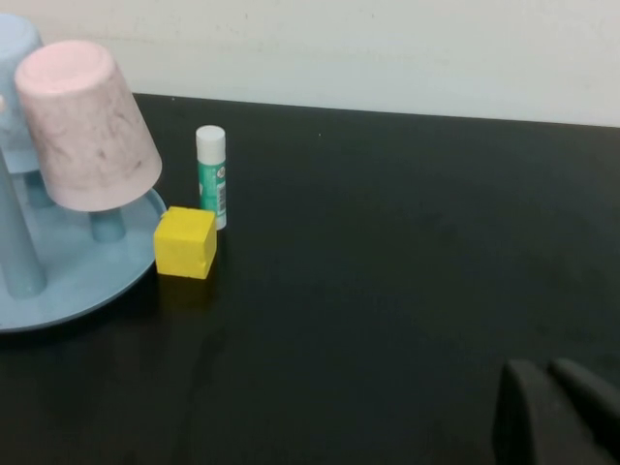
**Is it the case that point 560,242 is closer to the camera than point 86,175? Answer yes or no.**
no

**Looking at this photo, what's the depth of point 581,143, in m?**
0.553

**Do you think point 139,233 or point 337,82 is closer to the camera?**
point 139,233

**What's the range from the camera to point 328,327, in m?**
0.363

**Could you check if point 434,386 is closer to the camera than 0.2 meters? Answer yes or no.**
no

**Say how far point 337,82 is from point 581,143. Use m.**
0.236

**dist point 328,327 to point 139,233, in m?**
0.149

